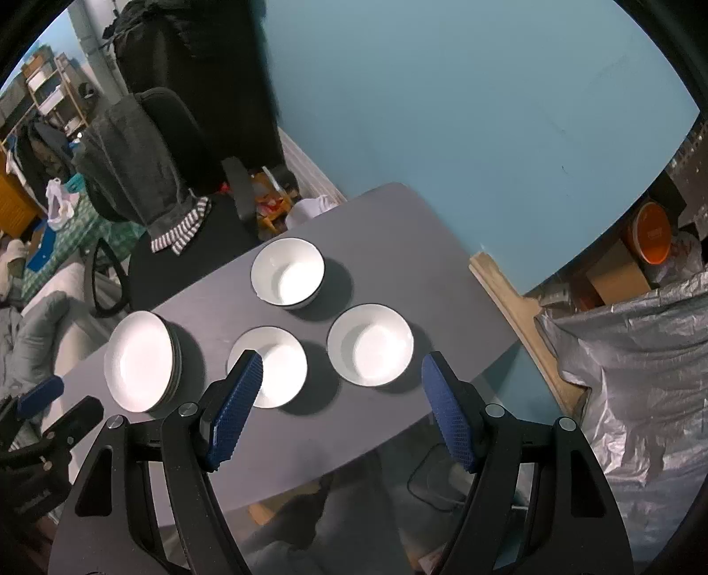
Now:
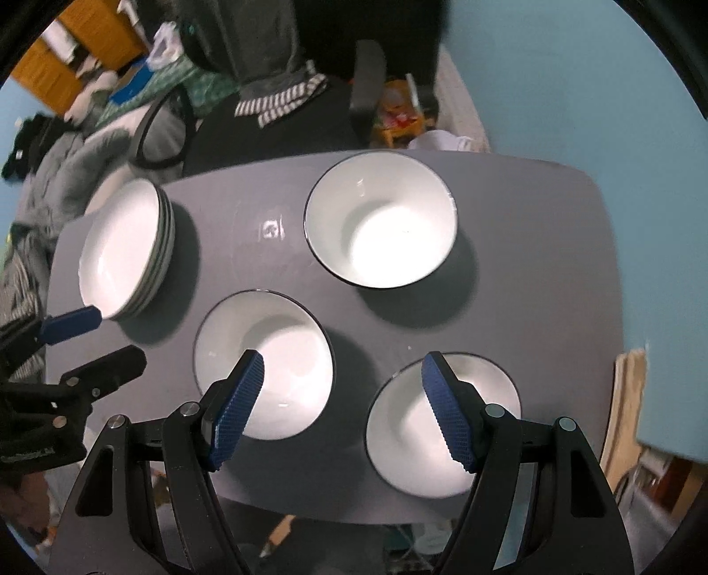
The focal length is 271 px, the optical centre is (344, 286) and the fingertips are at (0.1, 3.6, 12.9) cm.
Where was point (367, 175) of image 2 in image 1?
[273, 256]
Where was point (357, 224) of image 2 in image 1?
[279, 281]
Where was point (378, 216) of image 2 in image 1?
[287, 272]
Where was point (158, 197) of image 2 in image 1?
[158, 316]
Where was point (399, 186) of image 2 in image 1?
[291, 254]
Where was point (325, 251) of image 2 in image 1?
[272, 299]
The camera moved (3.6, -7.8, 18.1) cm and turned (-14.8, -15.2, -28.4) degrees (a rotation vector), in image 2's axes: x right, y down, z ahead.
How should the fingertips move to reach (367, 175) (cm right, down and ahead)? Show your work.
Match in image 1: (273, 256)
Lens distortion: too large to triangulate
Depth by eye ≈ 21.3 cm
Right of the camera ≈ 2.0 cm
Down from the camera ≈ -9.3 cm
Offset = (right, down, depth) − fingertips = (2.0, -9.3, 21.3) − (0.1, 3.6, 12.9) = (1.9, -12.9, 8.4) cm
Between the fingers? no
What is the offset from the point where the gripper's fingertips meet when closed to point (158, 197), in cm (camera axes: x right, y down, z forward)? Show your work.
Match in image 1: (158, 316)
Lens distortion: large, but it has little effect on this depth
With the camera's turn undone = (158, 316) rotated by (14.8, 15.2, 28.4) degrees = (265, 181)
Disparity in x = 265 − 158 = 107 px
Pixels from centre = 265 − 344 = -79 px
Depth = (focal length × move right − pixels from centre × move ahead) / disparity = (271 × 3.6 − (-79) × 18.1) / 107 = (975.6 − (-1429.9)) / 107 = 2405.5 / 107 = 22.5 cm
Right of the camera ≈ -19.5 cm
Down from the camera ≈ -9.4 cm
Offset = (right, down, depth) − fingertips = (-19.5, -9.4, 22.5) − (0.1, 3.6, 12.9) = (-19.6, -13.0, 9.6) cm
Between the fingers? no
